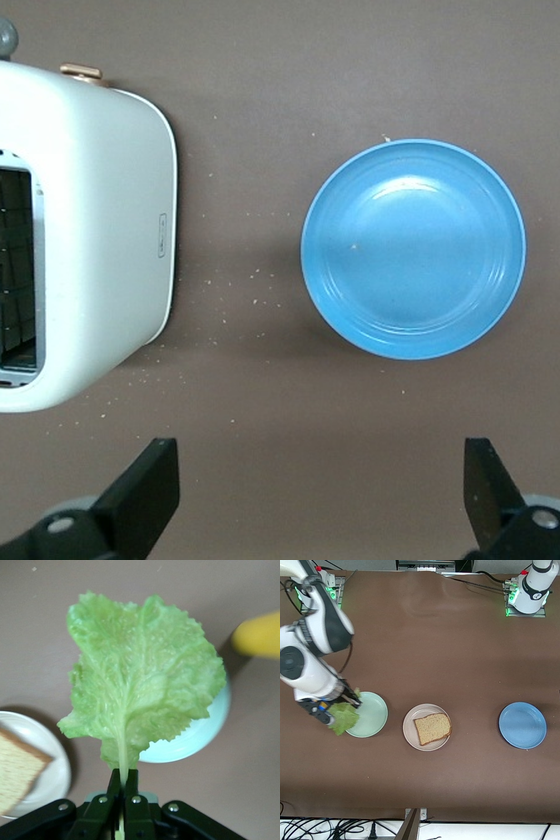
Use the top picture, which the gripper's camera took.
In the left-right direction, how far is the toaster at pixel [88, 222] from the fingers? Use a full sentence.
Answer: The arm's lateral step to align the jaws with the toaster at pixel [88, 222] is 0.154m left.
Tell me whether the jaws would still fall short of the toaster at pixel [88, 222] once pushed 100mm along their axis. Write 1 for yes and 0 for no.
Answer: 1
